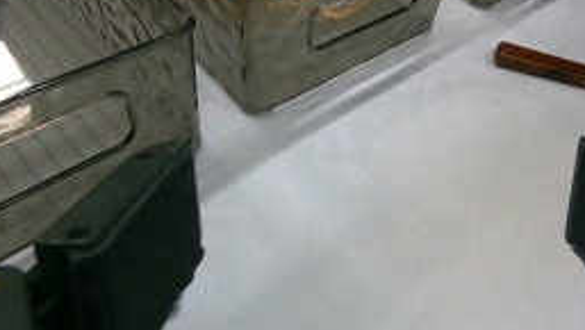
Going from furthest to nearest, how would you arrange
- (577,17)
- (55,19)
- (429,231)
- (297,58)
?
(577,17)
(55,19)
(297,58)
(429,231)

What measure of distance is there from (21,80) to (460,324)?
0.810ft

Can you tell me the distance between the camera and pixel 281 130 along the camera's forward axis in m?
0.262

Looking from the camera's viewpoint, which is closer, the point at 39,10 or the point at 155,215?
the point at 155,215

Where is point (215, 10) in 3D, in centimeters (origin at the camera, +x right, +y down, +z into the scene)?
(-3.7, -7.4, 23.6)

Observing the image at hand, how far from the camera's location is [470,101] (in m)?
0.283

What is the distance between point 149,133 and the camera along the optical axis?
215mm

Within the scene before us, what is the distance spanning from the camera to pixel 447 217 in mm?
233

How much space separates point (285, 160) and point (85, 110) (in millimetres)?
105

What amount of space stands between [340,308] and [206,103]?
0.430 feet

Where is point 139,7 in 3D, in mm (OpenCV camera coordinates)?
(-68, -71, 227)

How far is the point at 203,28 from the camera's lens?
0.850 feet

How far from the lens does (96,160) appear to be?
205 millimetres

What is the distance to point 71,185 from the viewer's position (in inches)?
8.09

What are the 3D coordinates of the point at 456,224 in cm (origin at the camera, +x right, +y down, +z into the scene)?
(7.8, 2.8, 23.1)

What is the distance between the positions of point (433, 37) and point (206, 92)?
0.154 metres

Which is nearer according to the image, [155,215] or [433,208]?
[155,215]

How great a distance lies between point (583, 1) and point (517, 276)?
0.264 meters

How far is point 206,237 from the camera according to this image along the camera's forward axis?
0.736ft

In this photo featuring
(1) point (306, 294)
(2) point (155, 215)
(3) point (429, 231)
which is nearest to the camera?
(2) point (155, 215)

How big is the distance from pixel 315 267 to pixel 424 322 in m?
0.050

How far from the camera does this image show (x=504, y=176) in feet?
0.820

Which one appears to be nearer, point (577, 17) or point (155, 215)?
point (155, 215)
